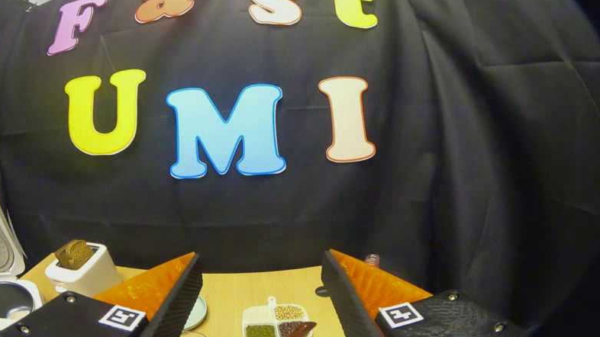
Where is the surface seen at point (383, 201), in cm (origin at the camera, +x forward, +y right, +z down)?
(83.7, 30.2, 13.6)

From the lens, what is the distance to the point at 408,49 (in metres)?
0.786

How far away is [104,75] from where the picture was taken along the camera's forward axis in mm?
556

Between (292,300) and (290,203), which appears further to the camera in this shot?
(290,203)

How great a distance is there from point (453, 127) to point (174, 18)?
41.03 inches

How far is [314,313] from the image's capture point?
0.517 metres

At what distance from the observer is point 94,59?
530 mm

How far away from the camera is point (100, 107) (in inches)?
22.51

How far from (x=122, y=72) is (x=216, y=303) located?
2.757 feet

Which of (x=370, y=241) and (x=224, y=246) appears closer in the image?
(x=224, y=246)

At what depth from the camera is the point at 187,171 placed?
0.680 metres

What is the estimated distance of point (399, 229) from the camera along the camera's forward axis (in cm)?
81.4

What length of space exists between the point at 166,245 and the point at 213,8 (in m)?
0.938

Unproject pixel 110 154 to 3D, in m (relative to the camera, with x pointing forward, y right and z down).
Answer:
(0.602, -0.591, -0.041)

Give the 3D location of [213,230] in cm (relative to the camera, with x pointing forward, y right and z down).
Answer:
(72.5, -26.9, 23.0)

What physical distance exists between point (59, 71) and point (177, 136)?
0.586 m

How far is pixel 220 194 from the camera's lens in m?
0.716

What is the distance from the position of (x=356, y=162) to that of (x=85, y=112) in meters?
0.937

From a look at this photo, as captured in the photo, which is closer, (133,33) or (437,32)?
(133,33)

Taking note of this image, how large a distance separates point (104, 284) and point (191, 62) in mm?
787

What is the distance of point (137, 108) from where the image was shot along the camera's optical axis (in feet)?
2.007
